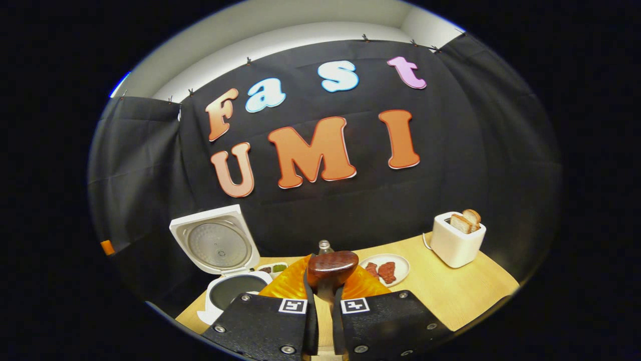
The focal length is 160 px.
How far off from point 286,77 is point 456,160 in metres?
1.01

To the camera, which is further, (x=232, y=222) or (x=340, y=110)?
(x=340, y=110)

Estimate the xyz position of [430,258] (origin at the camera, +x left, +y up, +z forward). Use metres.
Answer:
(-0.405, -0.316, 0.442)

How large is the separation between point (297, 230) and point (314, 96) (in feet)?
2.45

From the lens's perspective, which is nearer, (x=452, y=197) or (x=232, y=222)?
(x=232, y=222)

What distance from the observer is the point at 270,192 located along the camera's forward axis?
2.458 feet

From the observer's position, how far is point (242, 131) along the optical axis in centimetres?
71.2

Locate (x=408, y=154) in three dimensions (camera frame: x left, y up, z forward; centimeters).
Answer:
(-38.8, 15.6, 64.0)

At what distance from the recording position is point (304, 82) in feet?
2.09

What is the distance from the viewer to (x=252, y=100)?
682mm

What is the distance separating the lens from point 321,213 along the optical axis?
0.73m

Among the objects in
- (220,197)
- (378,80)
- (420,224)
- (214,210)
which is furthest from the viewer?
(220,197)

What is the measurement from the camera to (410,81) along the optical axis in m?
0.57

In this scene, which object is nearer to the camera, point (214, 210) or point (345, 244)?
point (214, 210)

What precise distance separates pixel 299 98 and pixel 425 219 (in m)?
0.92

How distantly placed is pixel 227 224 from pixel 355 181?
1.750 ft

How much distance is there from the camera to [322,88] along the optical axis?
0.63 metres

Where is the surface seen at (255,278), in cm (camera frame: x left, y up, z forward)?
(19.8, -30.7, 35.9)

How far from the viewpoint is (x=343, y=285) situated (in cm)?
8.3

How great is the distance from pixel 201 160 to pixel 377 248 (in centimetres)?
114.5

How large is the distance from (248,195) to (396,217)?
755 mm

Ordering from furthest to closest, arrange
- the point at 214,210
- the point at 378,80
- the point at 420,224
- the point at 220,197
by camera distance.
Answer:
the point at 220,197
the point at 420,224
the point at 378,80
the point at 214,210

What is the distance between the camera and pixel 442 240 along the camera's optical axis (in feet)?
1.36
